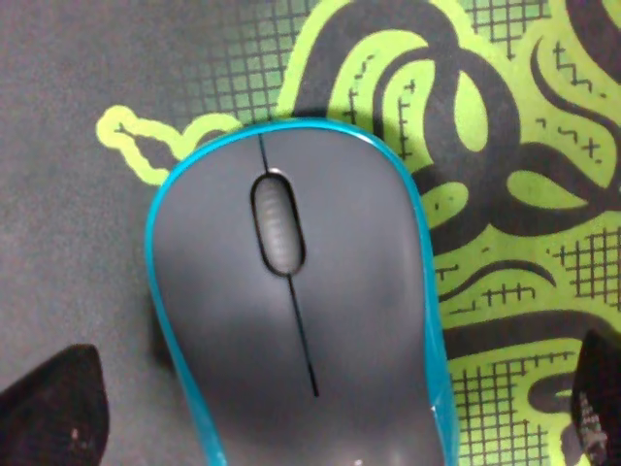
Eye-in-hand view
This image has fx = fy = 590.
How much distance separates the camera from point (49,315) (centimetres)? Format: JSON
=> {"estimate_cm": 14.6}
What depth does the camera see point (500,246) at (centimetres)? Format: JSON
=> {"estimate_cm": 15.1}
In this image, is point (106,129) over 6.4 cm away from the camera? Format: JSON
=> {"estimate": true}
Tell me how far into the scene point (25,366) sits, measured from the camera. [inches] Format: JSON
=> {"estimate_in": 5.9}
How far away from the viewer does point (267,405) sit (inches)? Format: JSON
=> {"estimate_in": 5.2}
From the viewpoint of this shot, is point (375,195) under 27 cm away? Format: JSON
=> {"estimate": true}
